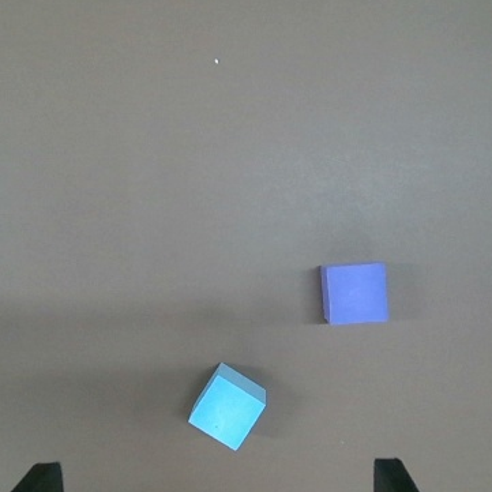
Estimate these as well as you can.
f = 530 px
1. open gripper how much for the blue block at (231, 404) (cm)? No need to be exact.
6 cm
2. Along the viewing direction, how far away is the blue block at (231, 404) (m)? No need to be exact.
0.55 m
